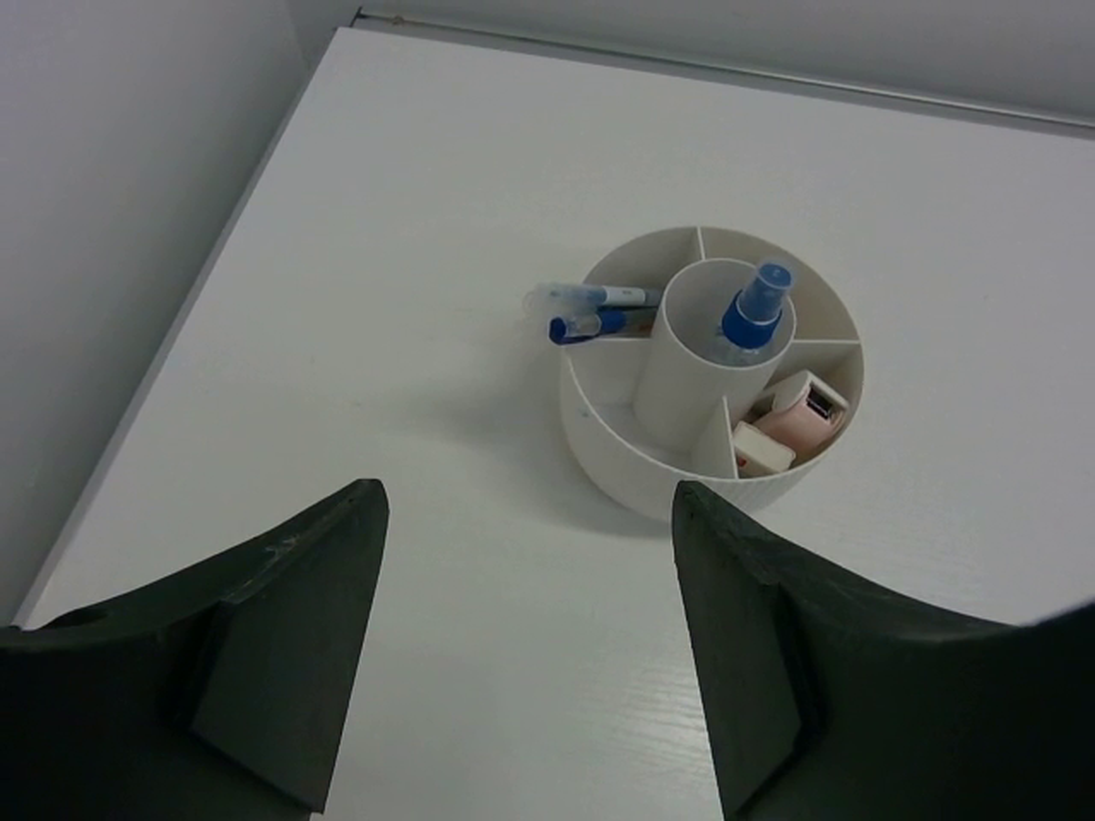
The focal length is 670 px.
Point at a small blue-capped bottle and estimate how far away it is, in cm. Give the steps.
Position in the image: (750, 320)
Edge pixels: (734, 364), (776, 262)
Size in pixels = √((776 − 734)² + (364 − 262)²) = 110 px
Real size ≈ 5.0 cm
Distance from the camera = focal length × real size ÷ size in pixels = 670 × 5.0 ÷ 110 = 30.5 cm
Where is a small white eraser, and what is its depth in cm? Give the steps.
Position in the image: (762, 457)
Edge pixels: (732, 442), (781, 471)
Size in pixels = √((781 − 732)² + (471 − 442)²) = 57 px
Real size ≈ 2.6 cm
Distance from the camera = focal length × real size ÷ size in pixels = 670 × 2.6 ÷ 57 = 30.6 cm
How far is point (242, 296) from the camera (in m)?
0.433
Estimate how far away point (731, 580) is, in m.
0.101
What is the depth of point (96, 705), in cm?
5.7
